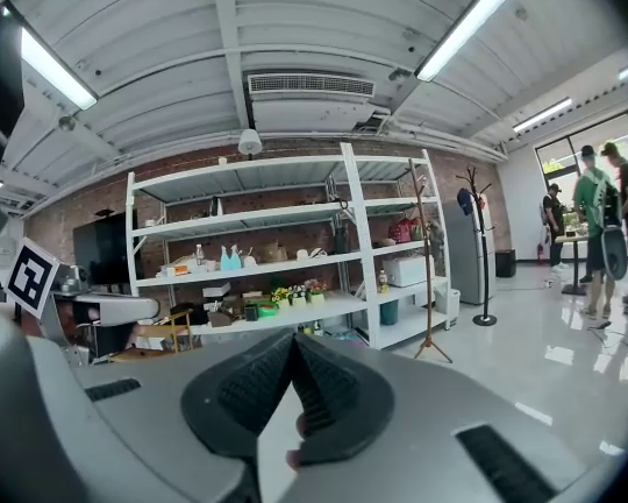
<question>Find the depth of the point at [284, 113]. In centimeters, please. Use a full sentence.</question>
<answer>The range from the camera to the point at [284, 113] is 155.0 cm.</answer>
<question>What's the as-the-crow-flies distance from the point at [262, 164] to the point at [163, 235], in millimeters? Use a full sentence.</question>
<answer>The straight-line distance between the point at [262, 164] and the point at [163, 235] is 1137 mm.</answer>
